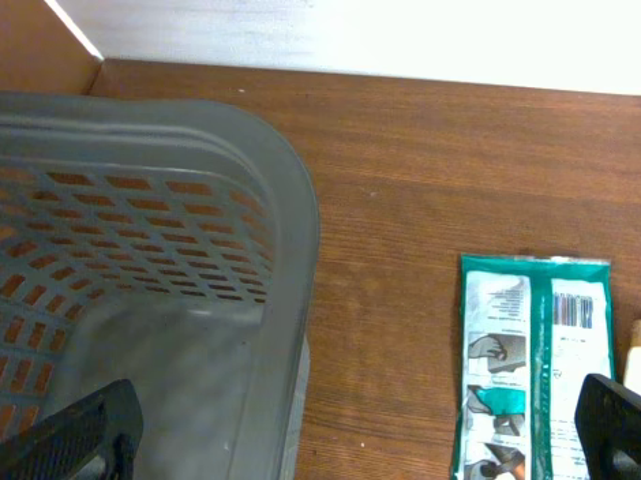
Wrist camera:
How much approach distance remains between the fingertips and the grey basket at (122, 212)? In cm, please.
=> roughly 18.2 cm
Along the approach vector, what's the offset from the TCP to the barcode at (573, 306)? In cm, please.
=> roughly 28.0 cm
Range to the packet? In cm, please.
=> roughly 42.3 cm
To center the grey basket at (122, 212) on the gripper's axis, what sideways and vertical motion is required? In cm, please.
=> 14.8 cm to the left, then 2.8 cm down
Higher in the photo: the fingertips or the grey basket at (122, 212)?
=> the grey basket at (122, 212)
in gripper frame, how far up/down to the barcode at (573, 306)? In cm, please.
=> 16.2 cm down
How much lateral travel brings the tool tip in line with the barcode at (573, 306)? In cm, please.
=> 20.0 cm to the right
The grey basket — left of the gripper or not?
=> yes
